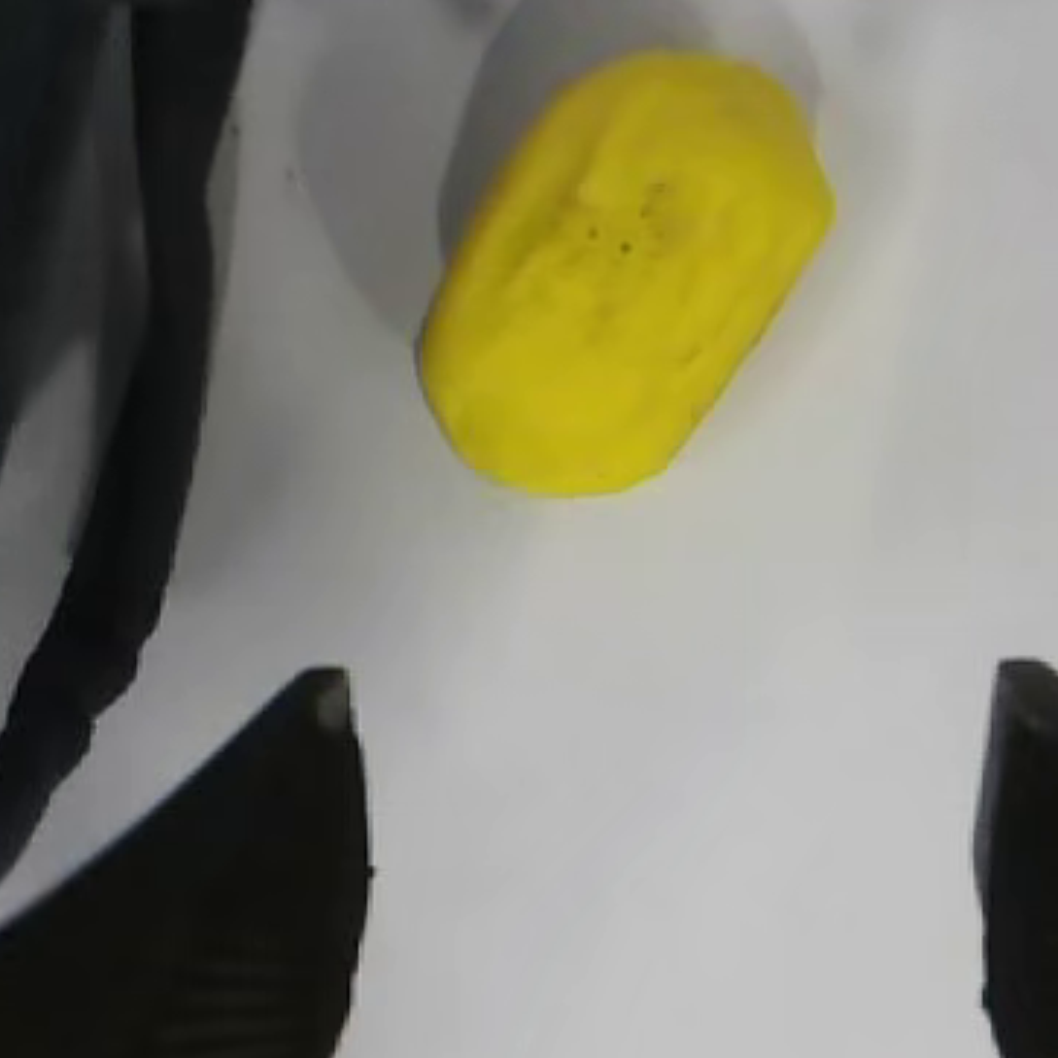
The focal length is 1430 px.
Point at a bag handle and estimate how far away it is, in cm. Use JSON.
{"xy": [126, 523], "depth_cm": 23.6}
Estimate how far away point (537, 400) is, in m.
0.189
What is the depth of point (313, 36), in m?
0.239
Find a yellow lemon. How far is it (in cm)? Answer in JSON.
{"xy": [651, 222], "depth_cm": 18.5}
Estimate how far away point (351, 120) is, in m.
0.237
